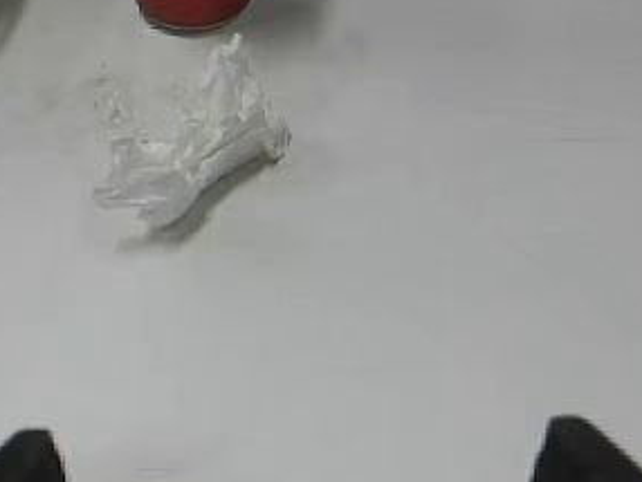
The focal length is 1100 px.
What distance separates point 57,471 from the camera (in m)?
0.110

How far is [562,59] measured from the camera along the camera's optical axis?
0.491 meters

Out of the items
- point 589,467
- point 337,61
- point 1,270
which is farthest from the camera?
point 337,61

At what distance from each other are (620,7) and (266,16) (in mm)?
163

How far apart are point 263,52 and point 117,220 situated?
0.114 meters

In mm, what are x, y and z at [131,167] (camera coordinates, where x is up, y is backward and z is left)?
(27, -405, 70)

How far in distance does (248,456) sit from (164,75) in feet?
0.638

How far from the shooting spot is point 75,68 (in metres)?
0.488

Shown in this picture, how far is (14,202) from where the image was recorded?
436mm

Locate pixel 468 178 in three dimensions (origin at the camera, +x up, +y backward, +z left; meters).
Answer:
(0.025, -0.444, -0.059)

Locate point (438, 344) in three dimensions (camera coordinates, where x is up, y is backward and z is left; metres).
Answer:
(-0.037, -0.391, -0.042)

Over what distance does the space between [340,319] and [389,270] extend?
3.0cm

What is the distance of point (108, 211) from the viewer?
17.05 inches

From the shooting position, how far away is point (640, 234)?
16.69 inches

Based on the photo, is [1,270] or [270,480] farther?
[1,270]

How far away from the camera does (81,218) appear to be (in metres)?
0.430

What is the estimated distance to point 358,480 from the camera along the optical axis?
13.97 inches

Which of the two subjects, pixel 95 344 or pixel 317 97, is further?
pixel 317 97

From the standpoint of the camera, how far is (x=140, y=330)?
39.5 cm

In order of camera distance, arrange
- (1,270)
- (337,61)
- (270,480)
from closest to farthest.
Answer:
1. (270,480)
2. (1,270)
3. (337,61)

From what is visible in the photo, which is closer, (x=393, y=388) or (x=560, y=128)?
(x=393, y=388)

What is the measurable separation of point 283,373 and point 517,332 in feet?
0.279

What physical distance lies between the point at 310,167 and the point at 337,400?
11.3cm
